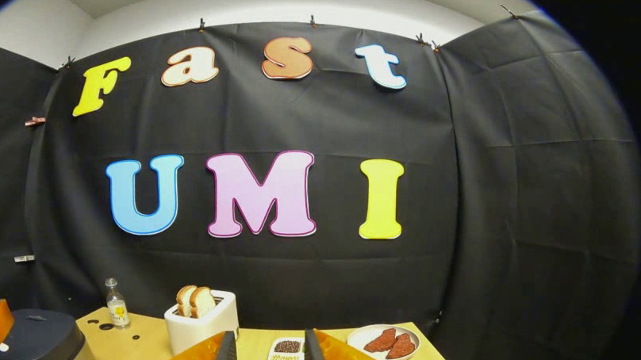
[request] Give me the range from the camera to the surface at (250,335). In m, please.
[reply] 0.591
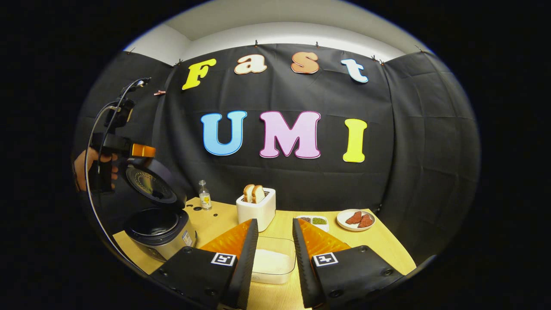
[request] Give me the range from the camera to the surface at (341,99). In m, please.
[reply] 0.742
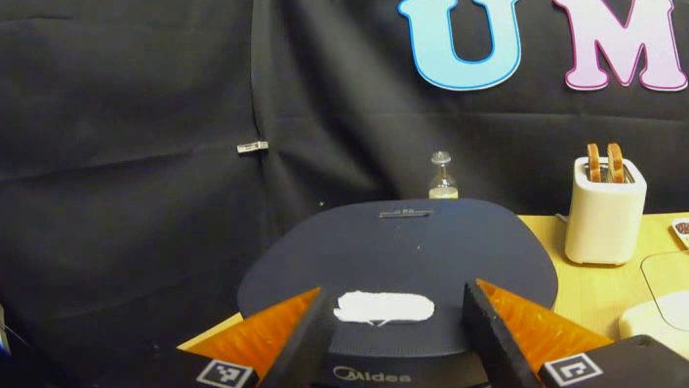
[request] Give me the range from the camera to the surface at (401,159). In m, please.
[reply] 0.828
